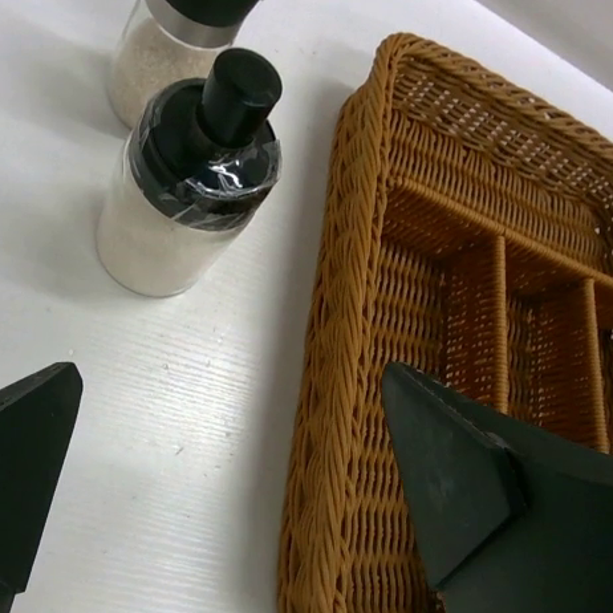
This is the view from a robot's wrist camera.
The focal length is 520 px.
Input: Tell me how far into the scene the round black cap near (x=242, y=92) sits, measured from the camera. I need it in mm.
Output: 170 millimetres
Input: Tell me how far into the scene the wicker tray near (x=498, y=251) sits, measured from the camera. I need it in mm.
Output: 325 millimetres
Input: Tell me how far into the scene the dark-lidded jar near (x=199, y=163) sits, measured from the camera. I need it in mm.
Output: 190 millimetres
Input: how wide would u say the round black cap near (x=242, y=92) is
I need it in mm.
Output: 23 millimetres
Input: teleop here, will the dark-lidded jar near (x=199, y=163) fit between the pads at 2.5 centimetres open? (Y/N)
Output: N
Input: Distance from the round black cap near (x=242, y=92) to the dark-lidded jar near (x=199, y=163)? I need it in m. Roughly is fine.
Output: 0.03 metres
